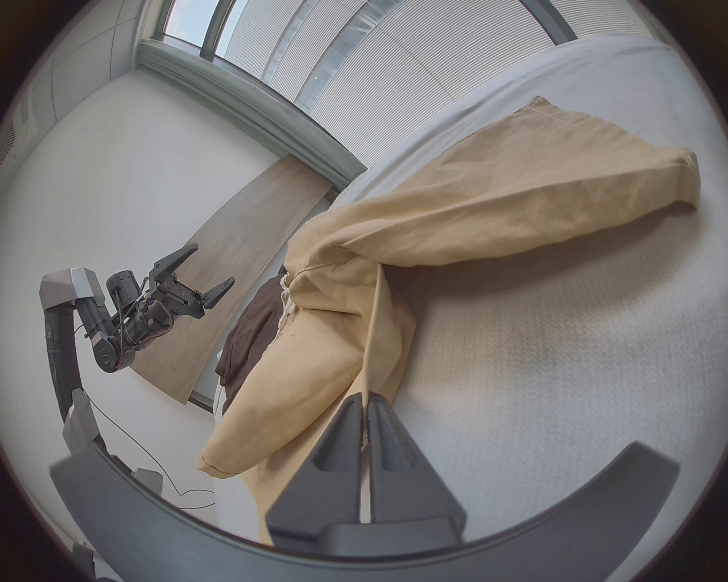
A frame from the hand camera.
1. Check: point (340, 316) nearer than 10 centimetres to camera? Format: JSON
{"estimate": false}
2. Distance from point (220, 389) to point (336, 288) in centimetres? Format: JSON
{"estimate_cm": 76.4}
3. How far away from the viewer does point (196, 195) sit in centimetres? Format: JSON
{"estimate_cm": 79.6}
